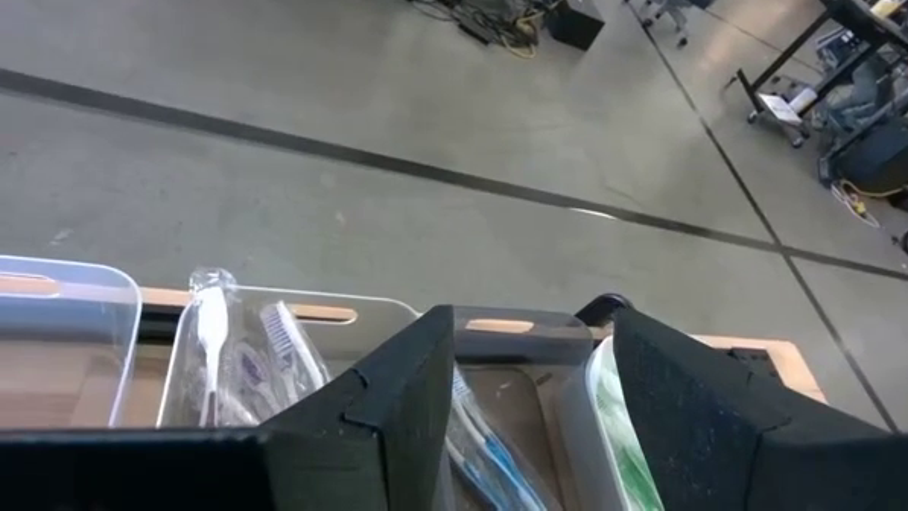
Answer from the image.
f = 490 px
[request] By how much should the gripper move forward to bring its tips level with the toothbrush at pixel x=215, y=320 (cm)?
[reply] 14.5
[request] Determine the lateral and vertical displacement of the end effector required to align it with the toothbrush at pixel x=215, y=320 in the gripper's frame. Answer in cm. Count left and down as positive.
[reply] (16.5, 7.9)
